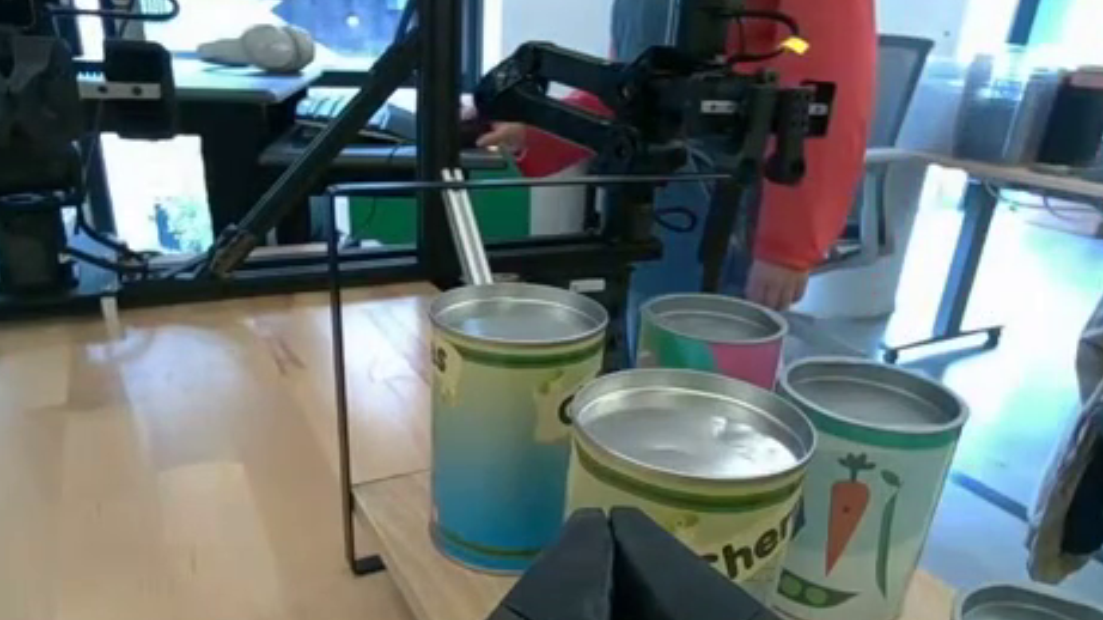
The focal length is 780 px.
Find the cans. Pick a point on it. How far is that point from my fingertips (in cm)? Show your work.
Where the fingertips would meet: pixel (600, 540), depth ≈ 11.0 cm
Cans: pixel (690, 482), depth ≈ 18.5 cm
Ahead = object depth - fingertip depth = 18.5 - 11.0 = 7.5 cm
Right of the fingertips ≈ 2.8 cm
Down from the fingertips ≈ -0.1 cm
Distance = √(ahead² + right² + down²) = √(7.5² + 2.8² + (-0.1)²) = 8.0 cm
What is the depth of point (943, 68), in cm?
261.3
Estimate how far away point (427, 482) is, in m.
0.37
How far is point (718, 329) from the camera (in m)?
0.34
